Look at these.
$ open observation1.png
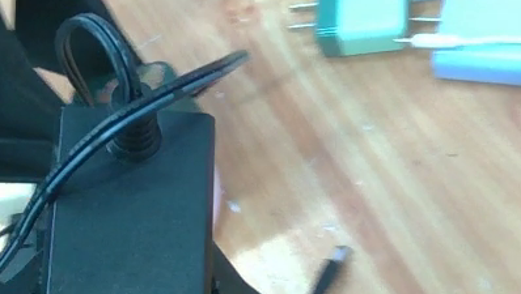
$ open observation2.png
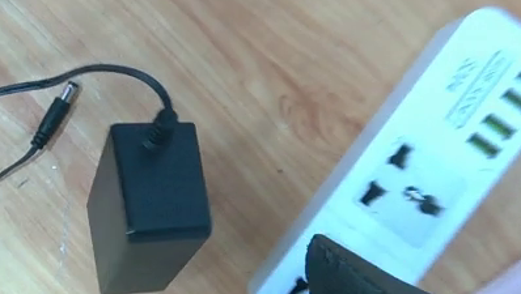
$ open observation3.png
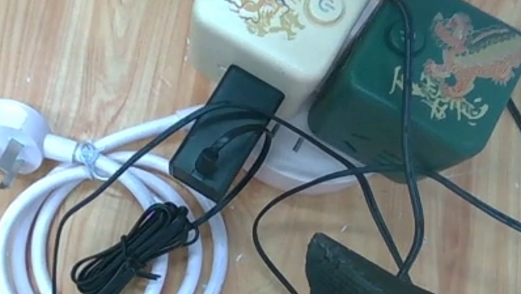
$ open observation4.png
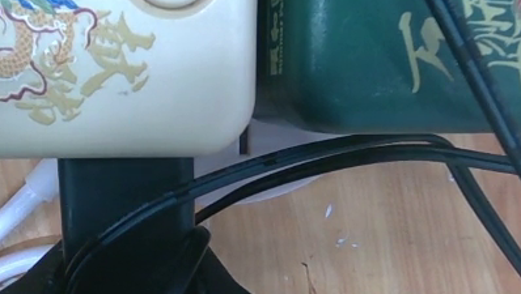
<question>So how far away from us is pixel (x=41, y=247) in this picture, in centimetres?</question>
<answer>about 16.3 cm</answer>
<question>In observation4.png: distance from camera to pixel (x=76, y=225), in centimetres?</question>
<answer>about 9.8 cm</answer>
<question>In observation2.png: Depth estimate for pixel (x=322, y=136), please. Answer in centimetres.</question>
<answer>about 26.9 cm</answer>
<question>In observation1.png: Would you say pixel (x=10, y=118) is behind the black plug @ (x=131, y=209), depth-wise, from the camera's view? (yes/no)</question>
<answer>yes</answer>
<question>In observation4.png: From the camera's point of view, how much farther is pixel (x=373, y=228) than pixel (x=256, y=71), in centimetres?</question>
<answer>about 9.9 cm</answer>
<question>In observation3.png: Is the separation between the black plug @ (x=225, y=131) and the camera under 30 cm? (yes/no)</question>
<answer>yes</answer>
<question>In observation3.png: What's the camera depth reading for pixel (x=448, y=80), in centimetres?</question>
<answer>about 21.8 cm</answer>
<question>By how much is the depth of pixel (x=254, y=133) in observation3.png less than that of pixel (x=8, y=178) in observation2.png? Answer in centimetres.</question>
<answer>3.5 cm</answer>
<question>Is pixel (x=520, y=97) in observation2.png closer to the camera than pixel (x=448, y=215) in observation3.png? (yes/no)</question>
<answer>yes</answer>
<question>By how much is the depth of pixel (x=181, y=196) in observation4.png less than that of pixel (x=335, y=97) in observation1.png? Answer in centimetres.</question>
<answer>22.5 cm</answer>
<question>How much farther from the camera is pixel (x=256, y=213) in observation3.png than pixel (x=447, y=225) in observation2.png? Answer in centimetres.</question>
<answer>4.3 cm</answer>
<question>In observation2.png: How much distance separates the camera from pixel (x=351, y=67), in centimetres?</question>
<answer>about 27.0 cm</answer>
